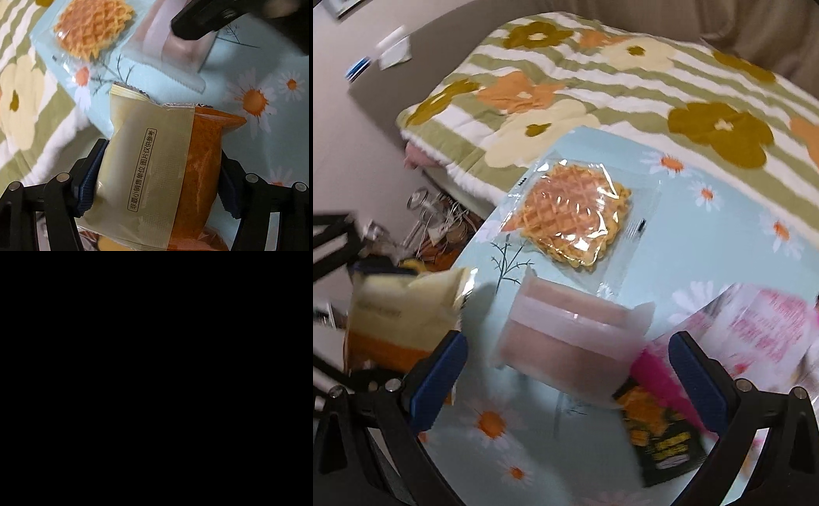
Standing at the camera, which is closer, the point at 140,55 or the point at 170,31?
the point at 170,31

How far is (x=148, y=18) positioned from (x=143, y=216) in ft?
0.491

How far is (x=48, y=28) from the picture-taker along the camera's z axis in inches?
7.76

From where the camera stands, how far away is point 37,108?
39.7cm

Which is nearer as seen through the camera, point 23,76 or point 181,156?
point 181,156

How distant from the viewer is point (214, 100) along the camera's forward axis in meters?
0.166

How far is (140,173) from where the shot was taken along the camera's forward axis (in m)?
0.086

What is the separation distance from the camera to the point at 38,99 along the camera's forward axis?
1.299 ft

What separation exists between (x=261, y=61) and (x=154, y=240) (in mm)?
182

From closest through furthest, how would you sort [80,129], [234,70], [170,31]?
[170,31], [234,70], [80,129]

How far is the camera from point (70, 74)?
190mm

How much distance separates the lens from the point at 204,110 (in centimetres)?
10.1

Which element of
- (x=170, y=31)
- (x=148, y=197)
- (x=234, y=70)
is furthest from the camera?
(x=234, y=70)

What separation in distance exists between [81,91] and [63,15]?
9.6cm

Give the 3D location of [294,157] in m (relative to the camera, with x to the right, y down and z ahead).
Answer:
(0.151, 0.042, 0.151)

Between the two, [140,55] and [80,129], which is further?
[80,129]

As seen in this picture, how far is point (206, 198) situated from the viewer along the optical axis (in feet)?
0.267

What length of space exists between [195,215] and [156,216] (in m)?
0.019

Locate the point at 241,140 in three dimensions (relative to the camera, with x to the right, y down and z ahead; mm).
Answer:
(85, 17, 163)

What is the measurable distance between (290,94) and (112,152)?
18.1 centimetres

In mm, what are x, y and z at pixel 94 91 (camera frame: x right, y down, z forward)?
(-66, -36, 186)

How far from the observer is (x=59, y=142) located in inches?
15.59

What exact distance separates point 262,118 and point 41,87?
1.561 feet
